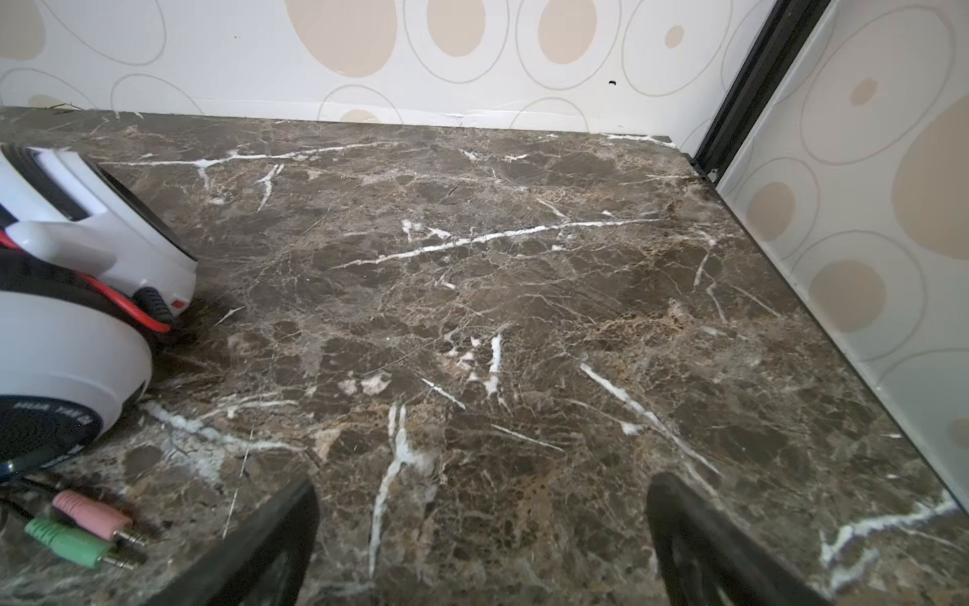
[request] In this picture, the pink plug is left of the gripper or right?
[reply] Left.
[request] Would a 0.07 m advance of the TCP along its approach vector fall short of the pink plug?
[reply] Nope.
